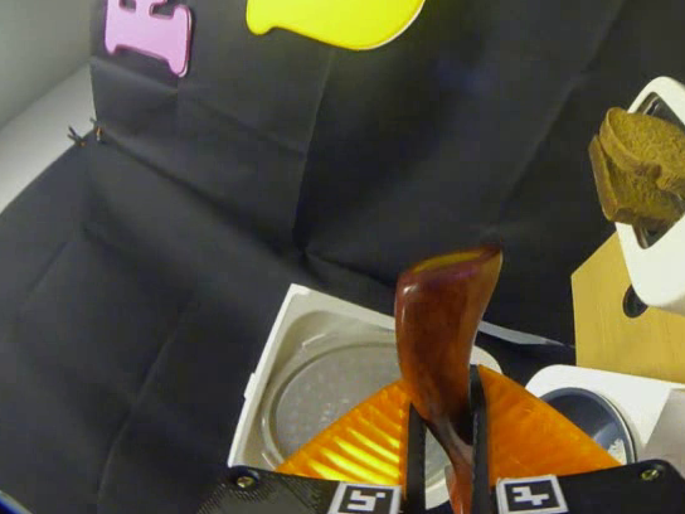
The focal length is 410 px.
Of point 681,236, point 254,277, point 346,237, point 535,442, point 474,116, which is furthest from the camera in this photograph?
point 254,277

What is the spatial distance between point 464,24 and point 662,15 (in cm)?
29.6

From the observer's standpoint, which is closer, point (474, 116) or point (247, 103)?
point (474, 116)

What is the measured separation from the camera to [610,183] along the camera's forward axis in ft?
0.844

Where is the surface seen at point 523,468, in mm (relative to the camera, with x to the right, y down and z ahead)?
(39, 61, 80)

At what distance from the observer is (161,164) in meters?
0.938

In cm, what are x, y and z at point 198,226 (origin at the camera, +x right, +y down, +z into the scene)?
(-38.5, -7.8, 102.5)

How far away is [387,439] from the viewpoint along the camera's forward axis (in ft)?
0.334

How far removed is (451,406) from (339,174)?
2.195ft

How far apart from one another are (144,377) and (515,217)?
0.906m

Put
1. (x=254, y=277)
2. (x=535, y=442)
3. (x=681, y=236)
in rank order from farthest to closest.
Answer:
1. (x=254, y=277)
2. (x=681, y=236)
3. (x=535, y=442)

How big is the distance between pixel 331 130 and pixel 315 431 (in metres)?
0.545

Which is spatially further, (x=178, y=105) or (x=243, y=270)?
(x=243, y=270)

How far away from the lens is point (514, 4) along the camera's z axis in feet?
1.361

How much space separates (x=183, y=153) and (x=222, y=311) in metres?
0.424

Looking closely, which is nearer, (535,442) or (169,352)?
(535,442)

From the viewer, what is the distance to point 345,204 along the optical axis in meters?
0.783

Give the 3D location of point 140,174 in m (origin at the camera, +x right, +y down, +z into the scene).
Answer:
(-0.593, -0.233, 1.038)

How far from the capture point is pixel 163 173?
96.3 cm

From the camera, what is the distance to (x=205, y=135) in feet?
2.660

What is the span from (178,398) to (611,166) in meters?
0.953

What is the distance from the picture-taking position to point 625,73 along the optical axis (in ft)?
1.359

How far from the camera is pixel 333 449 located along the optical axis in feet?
0.324
